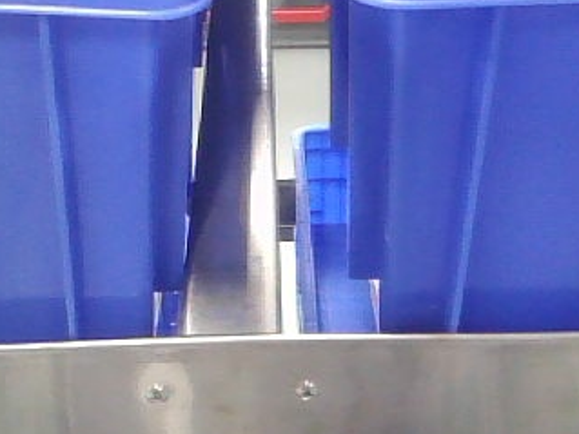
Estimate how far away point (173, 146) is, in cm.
33.3
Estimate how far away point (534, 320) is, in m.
0.345
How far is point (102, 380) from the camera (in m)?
0.339
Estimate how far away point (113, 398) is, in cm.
34.5
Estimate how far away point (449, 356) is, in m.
0.335
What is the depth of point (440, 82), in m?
0.285
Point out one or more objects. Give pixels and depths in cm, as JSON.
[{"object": "steel shelf front rail", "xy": [202, 425], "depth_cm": 35.5}, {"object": "steel center divider rail", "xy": [233, 286], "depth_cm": 35.8}]
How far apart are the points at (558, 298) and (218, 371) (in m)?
0.132
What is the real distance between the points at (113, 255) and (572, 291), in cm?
17.3
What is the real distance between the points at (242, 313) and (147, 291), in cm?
3.8
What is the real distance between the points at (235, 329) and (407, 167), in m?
0.092
